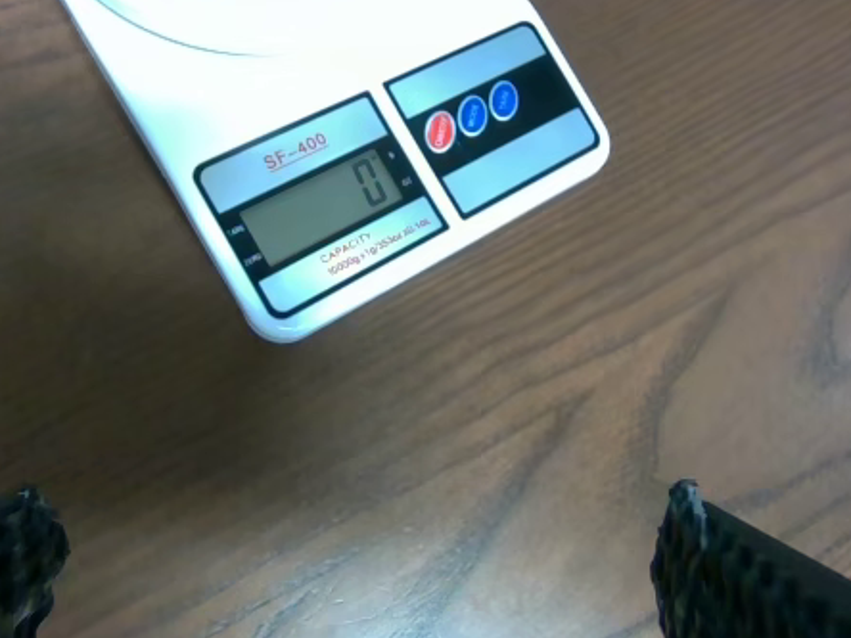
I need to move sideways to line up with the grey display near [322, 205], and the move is 1.3 centimeters to the left.
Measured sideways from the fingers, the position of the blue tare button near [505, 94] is 5.2 centimeters to the right.
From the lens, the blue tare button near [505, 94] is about 22.5 centimeters away.
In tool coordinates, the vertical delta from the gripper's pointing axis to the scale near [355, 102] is 4.4 centimeters up.
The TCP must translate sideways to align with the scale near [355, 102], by 0.2 centimeters to the left.
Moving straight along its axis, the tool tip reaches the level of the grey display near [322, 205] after 12.6 centimeters.
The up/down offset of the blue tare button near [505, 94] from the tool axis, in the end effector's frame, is 4.4 centimeters up.
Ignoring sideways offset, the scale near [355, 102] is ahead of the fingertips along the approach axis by 15.1 centimeters.
